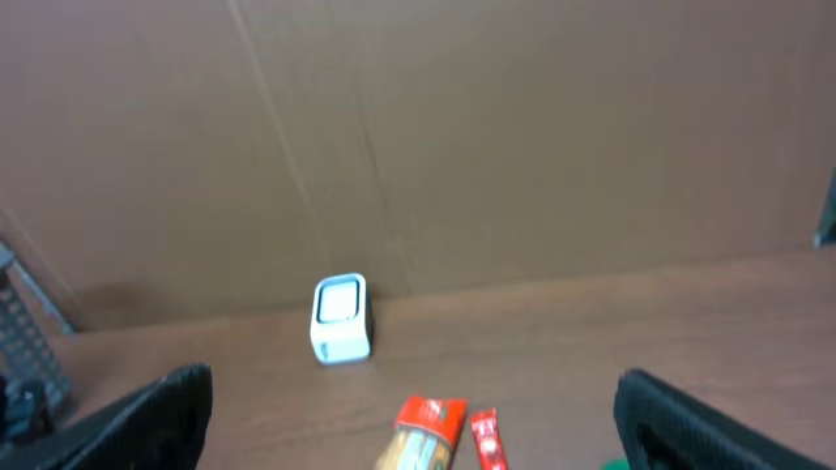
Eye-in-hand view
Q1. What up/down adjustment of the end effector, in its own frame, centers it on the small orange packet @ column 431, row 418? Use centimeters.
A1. 33.7 cm down

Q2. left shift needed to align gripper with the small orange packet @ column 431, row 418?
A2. No

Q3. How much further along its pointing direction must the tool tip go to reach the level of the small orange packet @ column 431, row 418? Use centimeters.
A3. Roughly 29.4 cm

